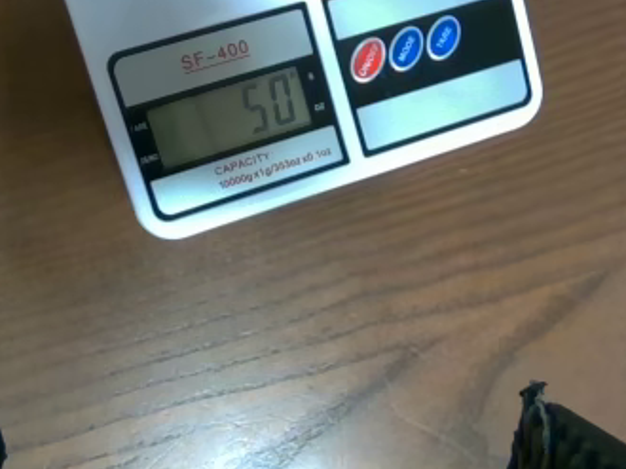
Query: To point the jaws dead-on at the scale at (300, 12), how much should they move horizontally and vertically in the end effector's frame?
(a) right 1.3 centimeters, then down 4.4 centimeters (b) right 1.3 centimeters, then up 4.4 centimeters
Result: b
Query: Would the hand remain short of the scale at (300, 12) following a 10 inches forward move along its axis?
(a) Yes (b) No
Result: b
